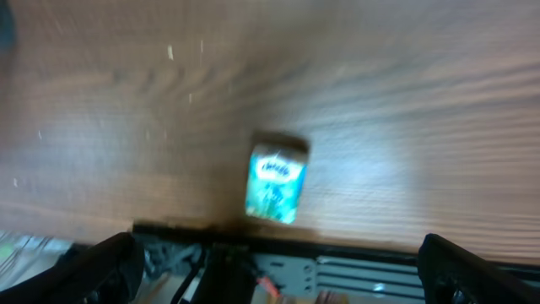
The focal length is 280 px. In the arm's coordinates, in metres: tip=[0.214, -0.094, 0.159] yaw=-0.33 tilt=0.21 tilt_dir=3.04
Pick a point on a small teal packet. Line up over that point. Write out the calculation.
Small teal packet: pixel (278, 164)
Going straight down, the gripper lands at: (308, 101)
Error right in the image ≈ -0.021 m
Error up in the image ≈ -0.050 m
Image right, in the arm's axes = (cos(yaw), sin(yaw)) = (cos(-0.33), sin(-0.33)) = (0.946, -0.324)
Image up, in the arm's axes = (-sin(yaw), cos(yaw)) = (0.324, 0.946)
Move = error right · image right + error up · image up = -0.021 · (0.946, -0.324) + (-0.050) · (0.324, 0.946) = (-0.036, -0.040) m
Target = tip + move = (0.214, -0.094) + (-0.036, -0.040) = (0.178, -0.134) m
Distance to move = √((-0.036)² + (-0.040)²) = 0.054 m
Lined up before the move (within 0.02 m)? 0.054 ≥ 0.02, so no
